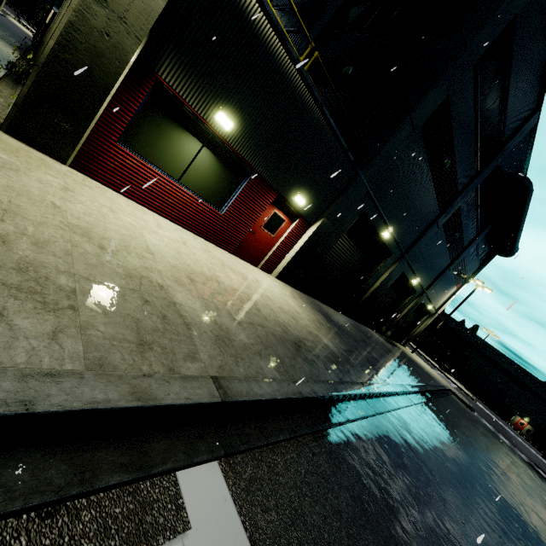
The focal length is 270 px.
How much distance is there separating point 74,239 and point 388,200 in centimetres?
1187

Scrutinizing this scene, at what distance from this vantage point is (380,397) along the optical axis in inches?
302

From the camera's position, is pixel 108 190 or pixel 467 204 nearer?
pixel 108 190

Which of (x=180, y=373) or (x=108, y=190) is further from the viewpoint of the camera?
(x=108, y=190)

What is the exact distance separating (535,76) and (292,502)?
63.3 feet

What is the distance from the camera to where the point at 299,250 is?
1045cm

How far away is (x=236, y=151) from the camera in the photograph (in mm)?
7113

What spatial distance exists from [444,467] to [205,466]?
23.8ft

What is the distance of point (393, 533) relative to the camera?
338 centimetres

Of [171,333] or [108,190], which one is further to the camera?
[108,190]

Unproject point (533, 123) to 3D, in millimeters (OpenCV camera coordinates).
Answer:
(14208, -8162, 14883)

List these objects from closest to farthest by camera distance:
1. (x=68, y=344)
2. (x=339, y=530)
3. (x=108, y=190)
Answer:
(x=68, y=344) → (x=339, y=530) → (x=108, y=190)

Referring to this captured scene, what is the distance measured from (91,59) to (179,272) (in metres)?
3.88

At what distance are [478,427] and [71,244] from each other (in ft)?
78.1

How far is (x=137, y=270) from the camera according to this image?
384cm

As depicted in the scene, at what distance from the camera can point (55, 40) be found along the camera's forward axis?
169 inches

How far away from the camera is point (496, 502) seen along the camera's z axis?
7.33 metres

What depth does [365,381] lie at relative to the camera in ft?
23.6

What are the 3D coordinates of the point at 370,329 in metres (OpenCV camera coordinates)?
(7.06, 4.10, 19.73)

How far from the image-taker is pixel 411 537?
3562 mm

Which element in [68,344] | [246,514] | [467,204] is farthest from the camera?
[467,204]

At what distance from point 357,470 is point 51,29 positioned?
49.9 feet

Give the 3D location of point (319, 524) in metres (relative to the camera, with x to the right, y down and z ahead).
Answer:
(0.46, 2.50, 2.72)
